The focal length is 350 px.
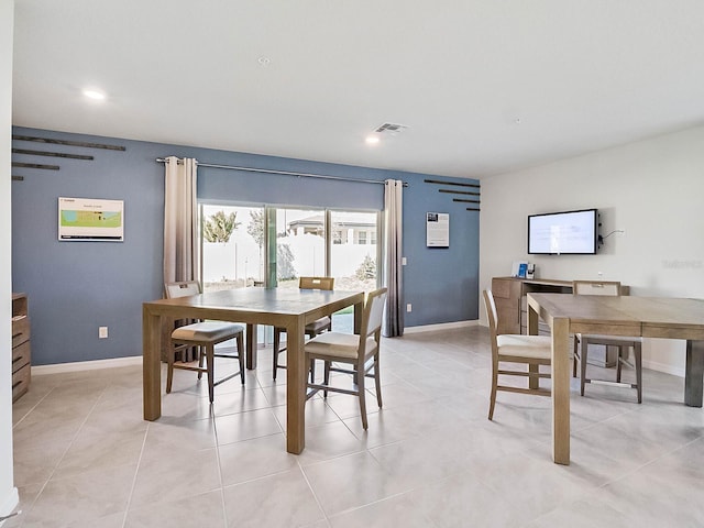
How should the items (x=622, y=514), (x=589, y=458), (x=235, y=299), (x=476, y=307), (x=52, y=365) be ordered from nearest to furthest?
1. (x=622, y=514)
2. (x=589, y=458)
3. (x=235, y=299)
4. (x=52, y=365)
5. (x=476, y=307)

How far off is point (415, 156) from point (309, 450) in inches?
141

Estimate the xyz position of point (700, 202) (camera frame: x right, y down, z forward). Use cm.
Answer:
(334, -58, 340)

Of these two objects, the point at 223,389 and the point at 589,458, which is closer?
the point at 589,458

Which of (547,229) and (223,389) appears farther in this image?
(547,229)

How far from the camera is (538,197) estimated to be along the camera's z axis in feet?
16.4

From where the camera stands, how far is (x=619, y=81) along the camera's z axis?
2504 millimetres

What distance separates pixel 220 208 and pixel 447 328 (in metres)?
3.82

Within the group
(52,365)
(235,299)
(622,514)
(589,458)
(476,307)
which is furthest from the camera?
(476,307)

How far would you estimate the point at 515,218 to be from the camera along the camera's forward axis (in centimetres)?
535

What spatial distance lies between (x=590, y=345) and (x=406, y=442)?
3.04 m

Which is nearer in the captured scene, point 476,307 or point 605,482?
point 605,482

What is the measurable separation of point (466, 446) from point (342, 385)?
1289mm

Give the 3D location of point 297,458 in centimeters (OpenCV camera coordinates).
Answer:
(-32, 113, 207)

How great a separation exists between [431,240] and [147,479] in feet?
15.1

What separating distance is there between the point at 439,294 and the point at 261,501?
4412 millimetres

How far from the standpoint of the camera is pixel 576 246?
438cm

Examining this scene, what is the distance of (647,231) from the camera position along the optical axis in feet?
12.5

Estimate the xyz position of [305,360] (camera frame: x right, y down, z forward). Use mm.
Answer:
(-299, 616, 2273)

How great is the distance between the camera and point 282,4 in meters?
1.76

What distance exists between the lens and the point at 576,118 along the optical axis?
3182 mm

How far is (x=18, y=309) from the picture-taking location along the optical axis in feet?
10.2

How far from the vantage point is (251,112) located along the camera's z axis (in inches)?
122
